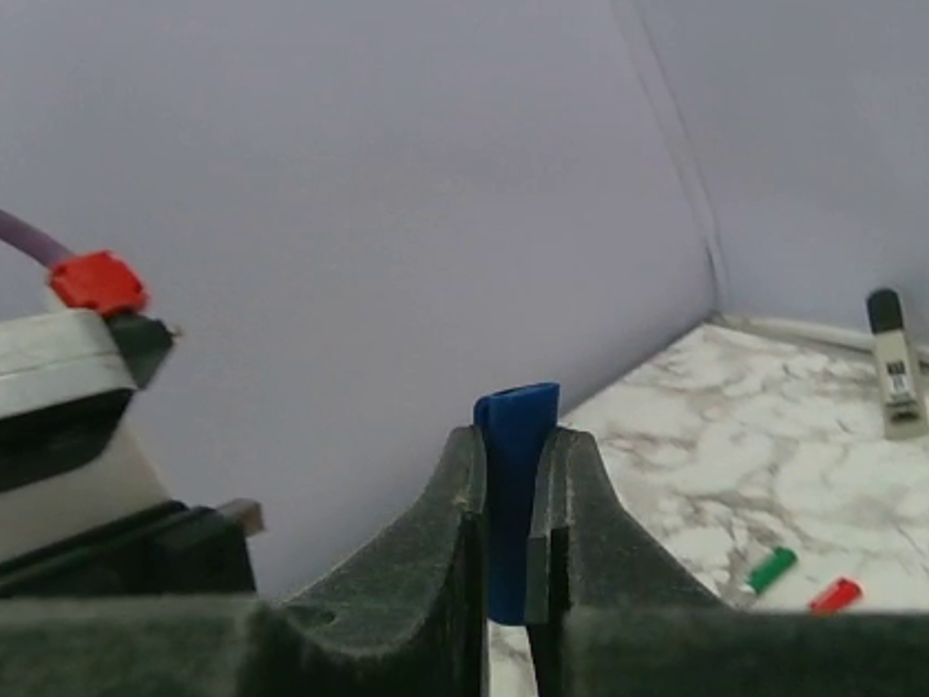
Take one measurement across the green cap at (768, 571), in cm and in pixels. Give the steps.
Physical span ≈ 4.0 cm
Edges: (748, 589), (791, 551)
Span in pixels = √((791 - 748)² + (589 - 551)²) = 57 px
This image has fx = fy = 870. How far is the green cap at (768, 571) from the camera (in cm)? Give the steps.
Depth = focal length × physical span / span in pixels = 870 × 4.0 / 57 = 61.1 cm
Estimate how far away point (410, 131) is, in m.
0.76
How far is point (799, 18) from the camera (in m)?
0.70
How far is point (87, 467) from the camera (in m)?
0.22
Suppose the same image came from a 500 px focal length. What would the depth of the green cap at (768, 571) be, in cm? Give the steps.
Depth = focal length × physical span / span in pixels = 500 × 4.0 / 57 = 35.1 cm
